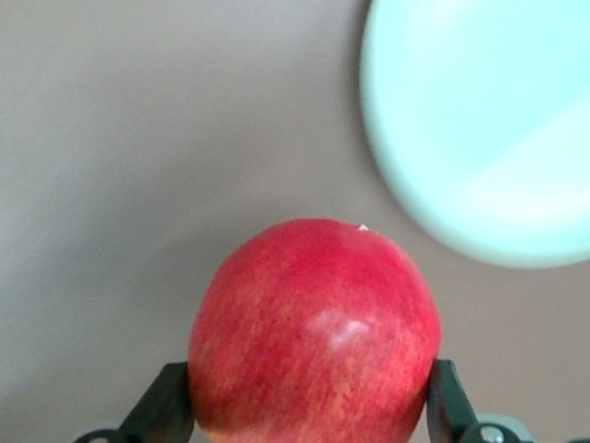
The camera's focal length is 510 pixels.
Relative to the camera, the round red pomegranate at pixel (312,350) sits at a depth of 13 centimetres.
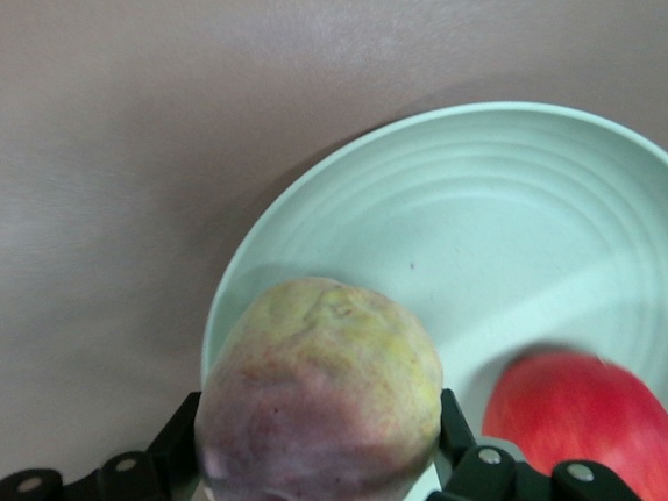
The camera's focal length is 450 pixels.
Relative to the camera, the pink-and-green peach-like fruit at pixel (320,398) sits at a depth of 12 centimetres.
